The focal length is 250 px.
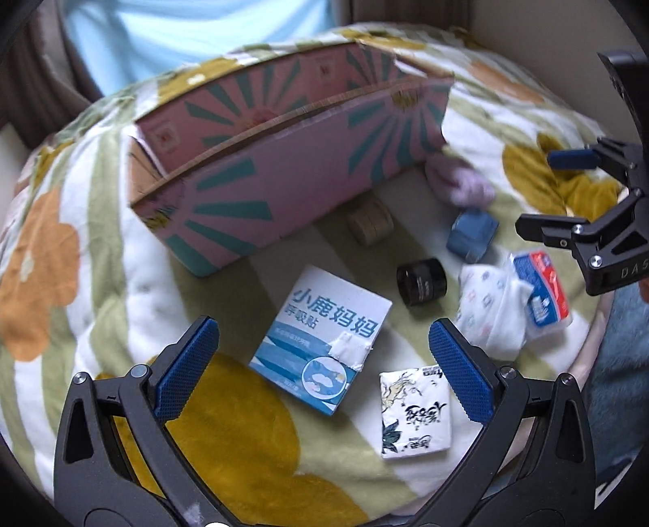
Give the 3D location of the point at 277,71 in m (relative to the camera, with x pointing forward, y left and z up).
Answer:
(0.250, 0.059, 0.218)

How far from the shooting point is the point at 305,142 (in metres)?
0.160

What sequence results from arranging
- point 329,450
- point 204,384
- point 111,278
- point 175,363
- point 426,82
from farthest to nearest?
1. point 111,278
2. point 426,82
3. point 204,384
4. point 329,450
5. point 175,363

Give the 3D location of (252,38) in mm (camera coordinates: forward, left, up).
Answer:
(750, 308, 890)

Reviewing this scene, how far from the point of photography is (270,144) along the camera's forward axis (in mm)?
145

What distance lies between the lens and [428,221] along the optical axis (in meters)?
0.232

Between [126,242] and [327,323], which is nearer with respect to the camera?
[327,323]

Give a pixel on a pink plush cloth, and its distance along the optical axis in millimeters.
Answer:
[458, 178], 204 millimeters

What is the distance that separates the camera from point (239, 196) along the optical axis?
6.41 inches

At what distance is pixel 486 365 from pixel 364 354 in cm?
8.5

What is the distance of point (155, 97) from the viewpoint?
461mm

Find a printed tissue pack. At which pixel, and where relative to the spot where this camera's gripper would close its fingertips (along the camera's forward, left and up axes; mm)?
[415, 410], offset (-4, -57, -67)

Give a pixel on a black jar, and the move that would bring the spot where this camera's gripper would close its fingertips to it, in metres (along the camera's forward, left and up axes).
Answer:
[422,281], offset (0.044, -0.072, 0.010)

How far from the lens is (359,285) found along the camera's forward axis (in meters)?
0.204

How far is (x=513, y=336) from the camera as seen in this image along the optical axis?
127 millimetres

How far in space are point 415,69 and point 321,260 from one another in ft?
0.815

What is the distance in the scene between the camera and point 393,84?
168mm

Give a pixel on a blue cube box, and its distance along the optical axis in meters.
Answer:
[472,237], 0.188 meters

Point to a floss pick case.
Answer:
[542,293]

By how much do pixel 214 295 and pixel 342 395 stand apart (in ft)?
0.429

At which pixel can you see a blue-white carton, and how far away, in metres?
(322, 336), 0.152 metres

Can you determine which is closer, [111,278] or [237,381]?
[237,381]

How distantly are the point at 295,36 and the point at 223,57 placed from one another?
1.676 ft
